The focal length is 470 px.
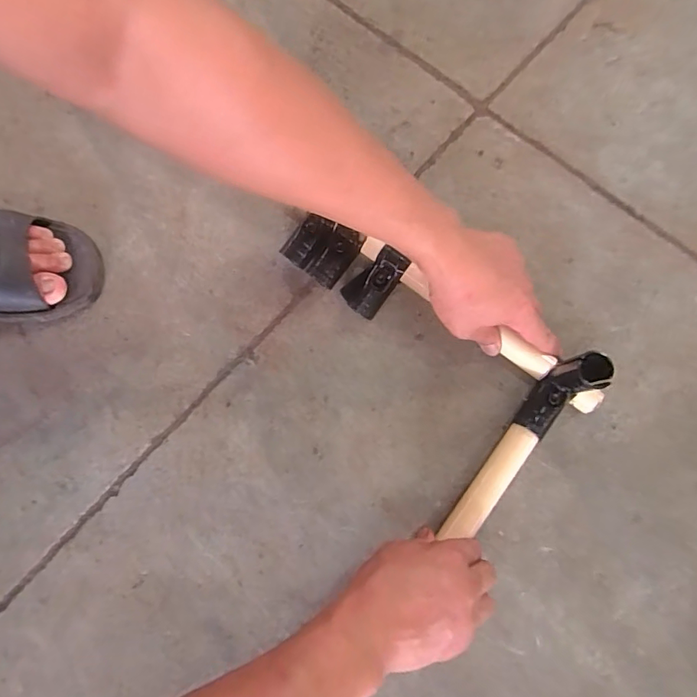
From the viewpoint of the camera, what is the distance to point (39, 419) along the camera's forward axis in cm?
48.0

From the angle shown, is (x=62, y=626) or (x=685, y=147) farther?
(x=685, y=147)

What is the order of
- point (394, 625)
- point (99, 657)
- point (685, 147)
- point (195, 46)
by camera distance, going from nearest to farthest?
point (195, 46), point (394, 625), point (99, 657), point (685, 147)

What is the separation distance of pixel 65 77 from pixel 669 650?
2.145ft

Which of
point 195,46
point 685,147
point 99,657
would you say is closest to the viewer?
point 195,46

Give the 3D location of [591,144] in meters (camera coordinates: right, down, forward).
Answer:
(0.277, -0.233, 0.541)

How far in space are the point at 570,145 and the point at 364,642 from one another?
0.543 m

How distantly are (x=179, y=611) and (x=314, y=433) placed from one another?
207 mm

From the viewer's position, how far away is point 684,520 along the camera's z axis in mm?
473

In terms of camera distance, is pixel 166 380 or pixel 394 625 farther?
pixel 166 380

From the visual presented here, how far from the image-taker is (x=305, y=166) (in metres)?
0.294

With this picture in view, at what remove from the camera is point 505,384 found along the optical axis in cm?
49.0

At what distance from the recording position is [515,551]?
462 mm

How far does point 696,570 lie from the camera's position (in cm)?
46.6

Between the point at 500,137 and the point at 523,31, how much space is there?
14.6 centimetres

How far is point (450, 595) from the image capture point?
0.351 metres

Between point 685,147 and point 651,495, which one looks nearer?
point 651,495

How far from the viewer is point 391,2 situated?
1.883 feet

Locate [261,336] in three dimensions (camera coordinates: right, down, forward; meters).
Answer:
(-0.090, -0.012, 0.496)

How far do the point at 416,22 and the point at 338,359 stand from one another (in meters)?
0.418

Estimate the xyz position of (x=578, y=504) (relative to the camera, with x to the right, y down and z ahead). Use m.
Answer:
(0.229, 0.155, 0.472)

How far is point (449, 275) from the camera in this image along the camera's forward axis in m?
0.371

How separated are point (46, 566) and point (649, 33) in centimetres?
88.1
